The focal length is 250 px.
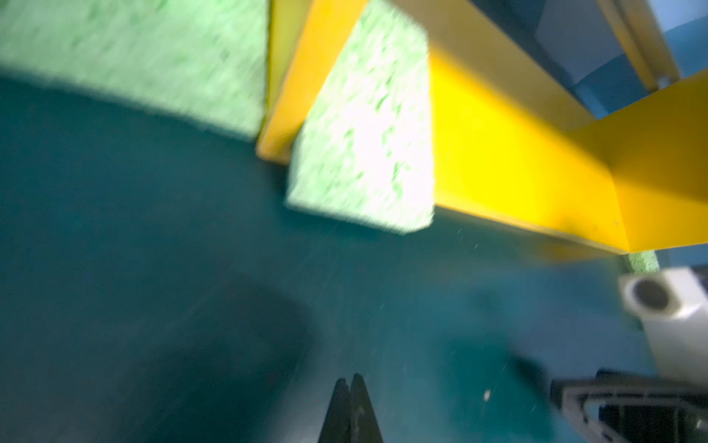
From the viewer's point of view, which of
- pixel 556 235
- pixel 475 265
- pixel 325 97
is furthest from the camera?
pixel 556 235

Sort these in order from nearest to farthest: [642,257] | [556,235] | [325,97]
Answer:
[325,97], [556,235], [642,257]

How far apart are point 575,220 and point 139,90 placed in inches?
14.40

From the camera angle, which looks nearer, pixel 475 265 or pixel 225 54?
pixel 225 54

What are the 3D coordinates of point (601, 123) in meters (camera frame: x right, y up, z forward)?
(0.376, 0.161, 0.370)

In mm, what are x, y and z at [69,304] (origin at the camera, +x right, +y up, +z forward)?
(-89, -19, 78)

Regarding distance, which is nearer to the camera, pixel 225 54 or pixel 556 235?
pixel 225 54

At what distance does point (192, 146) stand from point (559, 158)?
1.140ft

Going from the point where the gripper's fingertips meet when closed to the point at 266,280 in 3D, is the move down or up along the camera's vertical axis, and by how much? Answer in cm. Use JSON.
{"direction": "up", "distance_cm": 3.4}

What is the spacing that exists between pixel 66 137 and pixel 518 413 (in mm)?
280

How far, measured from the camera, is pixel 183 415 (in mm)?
87

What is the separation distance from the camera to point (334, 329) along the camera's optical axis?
0.120m

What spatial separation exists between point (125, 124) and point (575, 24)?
0.512 meters

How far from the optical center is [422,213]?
125 millimetres

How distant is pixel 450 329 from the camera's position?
6.24 inches

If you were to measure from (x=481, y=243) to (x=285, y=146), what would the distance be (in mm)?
159

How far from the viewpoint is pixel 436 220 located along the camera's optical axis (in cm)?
17.0

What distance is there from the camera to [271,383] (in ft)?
0.336

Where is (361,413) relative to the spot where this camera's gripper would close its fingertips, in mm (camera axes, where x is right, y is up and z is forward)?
(4, 3, -22)

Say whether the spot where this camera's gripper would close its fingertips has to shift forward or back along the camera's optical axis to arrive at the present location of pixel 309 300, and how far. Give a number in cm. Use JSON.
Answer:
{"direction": "forward", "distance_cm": 2.3}

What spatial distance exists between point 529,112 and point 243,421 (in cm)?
34.2

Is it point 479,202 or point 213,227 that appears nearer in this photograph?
point 213,227

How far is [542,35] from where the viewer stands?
0.351m

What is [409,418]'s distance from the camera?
0.132 meters

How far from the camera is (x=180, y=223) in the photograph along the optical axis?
97 mm

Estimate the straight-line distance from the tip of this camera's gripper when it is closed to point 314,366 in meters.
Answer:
0.024

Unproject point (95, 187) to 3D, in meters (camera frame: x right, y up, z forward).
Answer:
(-0.088, 0.017, 0.086)
